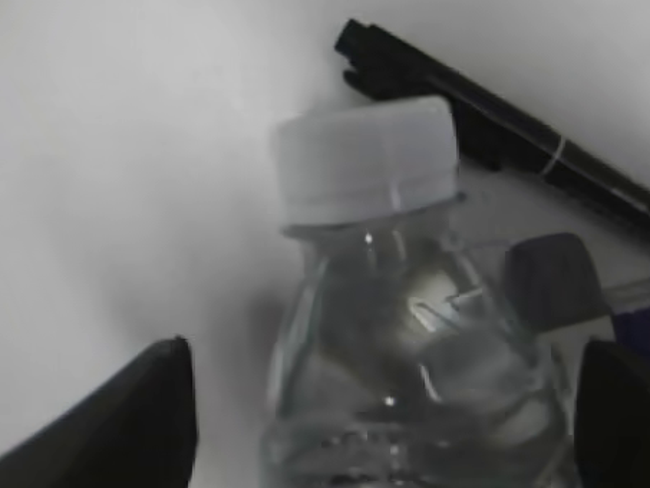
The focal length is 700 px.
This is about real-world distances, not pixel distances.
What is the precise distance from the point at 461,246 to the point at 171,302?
0.213 feet

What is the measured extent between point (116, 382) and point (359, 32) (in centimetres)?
7.9

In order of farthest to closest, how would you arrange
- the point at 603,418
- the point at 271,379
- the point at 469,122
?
the point at 271,379
the point at 469,122
the point at 603,418

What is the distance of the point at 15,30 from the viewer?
5.82 inches

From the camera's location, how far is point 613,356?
0.108 m

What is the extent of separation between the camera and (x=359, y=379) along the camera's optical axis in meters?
0.127

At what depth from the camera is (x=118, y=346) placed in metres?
0.162

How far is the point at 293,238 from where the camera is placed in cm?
15.4

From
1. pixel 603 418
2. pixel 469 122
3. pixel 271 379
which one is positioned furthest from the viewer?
pixel 271 379

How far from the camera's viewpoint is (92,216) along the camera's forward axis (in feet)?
0.511

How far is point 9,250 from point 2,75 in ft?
0.122

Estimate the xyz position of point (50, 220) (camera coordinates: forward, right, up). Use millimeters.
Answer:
(156, -59, 5)

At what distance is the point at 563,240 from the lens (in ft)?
0.494

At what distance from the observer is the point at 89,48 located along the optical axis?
14.8 centimetres

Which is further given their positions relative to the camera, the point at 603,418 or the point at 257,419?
the point at 257,419

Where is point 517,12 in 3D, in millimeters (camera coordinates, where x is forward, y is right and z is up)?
(142, 40, 48)

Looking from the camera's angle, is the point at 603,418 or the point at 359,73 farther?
the point at 359,73

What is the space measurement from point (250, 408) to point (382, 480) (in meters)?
0.052

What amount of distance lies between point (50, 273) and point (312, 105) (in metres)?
0.068

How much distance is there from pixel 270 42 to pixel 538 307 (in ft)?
0.260

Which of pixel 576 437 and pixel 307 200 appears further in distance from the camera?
pixel 307 200

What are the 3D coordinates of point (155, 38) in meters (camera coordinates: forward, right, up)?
(0.147, -0.035, 0.043)

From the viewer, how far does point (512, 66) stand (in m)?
0.144
